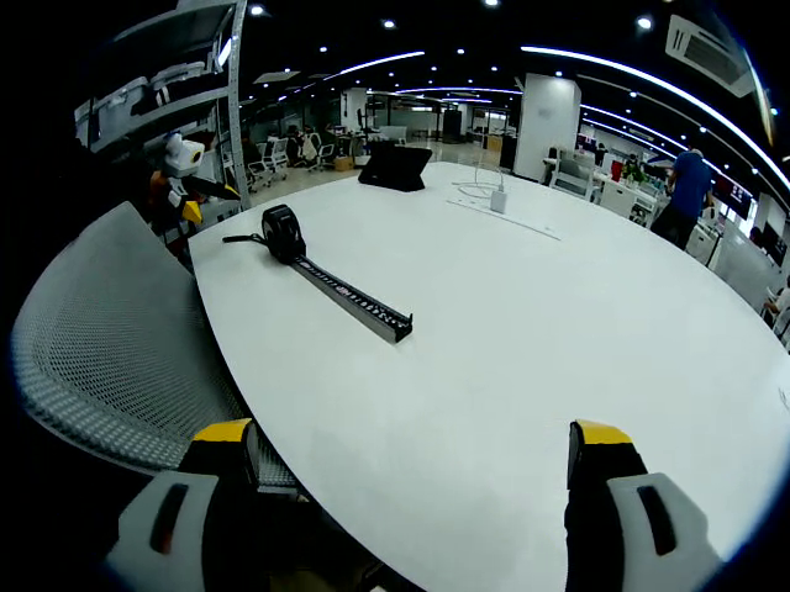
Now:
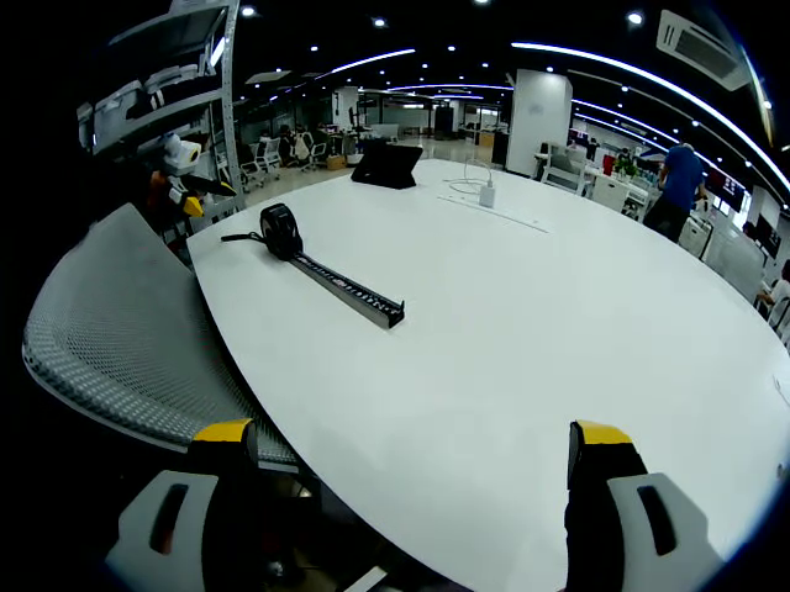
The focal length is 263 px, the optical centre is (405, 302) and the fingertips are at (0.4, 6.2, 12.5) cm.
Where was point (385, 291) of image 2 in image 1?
[391, 303]
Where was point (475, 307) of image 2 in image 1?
[486, 319]
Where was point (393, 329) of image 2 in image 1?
[399, 343]
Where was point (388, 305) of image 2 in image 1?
[395, 317]
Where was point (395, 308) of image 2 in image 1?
[403, 322]
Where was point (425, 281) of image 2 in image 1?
[433, 291]
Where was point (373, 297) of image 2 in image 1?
[379, 308]
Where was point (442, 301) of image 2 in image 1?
[451, 312]
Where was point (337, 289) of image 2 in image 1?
[341, 297]
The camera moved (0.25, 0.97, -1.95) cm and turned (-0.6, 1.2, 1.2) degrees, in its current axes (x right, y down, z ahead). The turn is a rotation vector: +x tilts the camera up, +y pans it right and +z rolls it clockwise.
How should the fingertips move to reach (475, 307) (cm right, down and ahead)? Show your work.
In image 1: (486, 319)
Lens distortion: small
Without the rotation = (486, 319) rotated by (0.6, -1.2, -1.2) degrees = (480, 315)
Shift in y = 315 - 307 = 8 px, too small to triangulate
Depth ≈ 31.6 cm
Right of the camera ≈ 8.7 cm
Down from the camera ≈ 0.6 cm
Offset = (right, down, depth) - fingertips = (8.7, 0.6, 31.6) - (0.4, 6.2, 12.5) = (8.3, -5.6, 19.1) cm
Would the fingertips close on that exact spot? no
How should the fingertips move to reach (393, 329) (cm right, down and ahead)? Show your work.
In image 1: (399, 343)
Lens distortion: too large to triangulate
Depth ≈ 28.7 cm
Right of the camera = (x - centre x) × depth / focal length = (393 - 405) × 28.7 / 263 = -1.3 cm
Down from the camera = (y - centre y) × depth / focal length = (329 - 302) × 28.7 / 263 = 2.9 cm
Offset = (right, down, depth) - fingertips = (-1.3, 2.9, 28.7) - (0.4, 6.2, 12.5) = (-1.7, -3.3, 16.2) cm
Would the fingertips close on that exact spot? no
